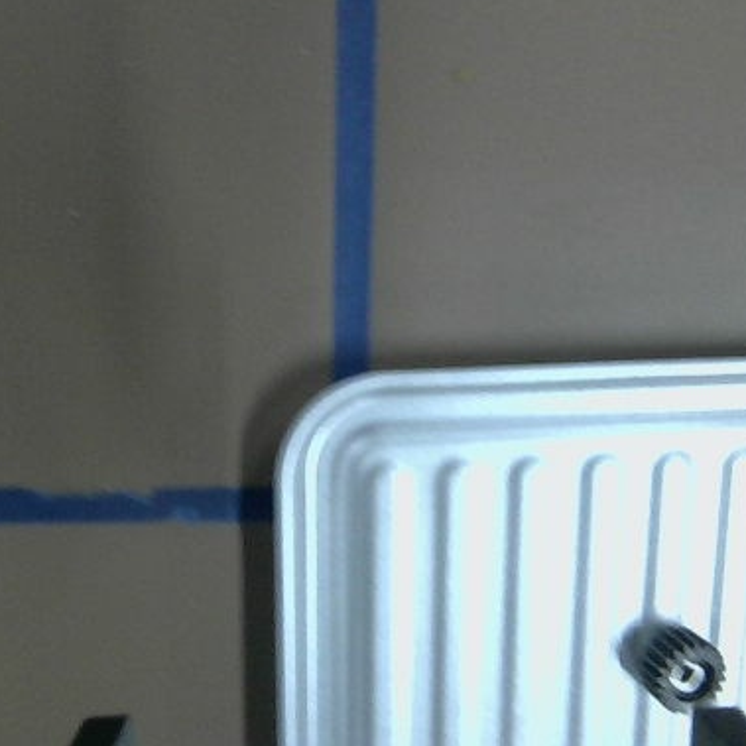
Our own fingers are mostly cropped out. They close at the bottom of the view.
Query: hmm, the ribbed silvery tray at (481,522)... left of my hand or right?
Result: right
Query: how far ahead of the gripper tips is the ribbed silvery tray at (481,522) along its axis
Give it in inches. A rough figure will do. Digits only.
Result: 4
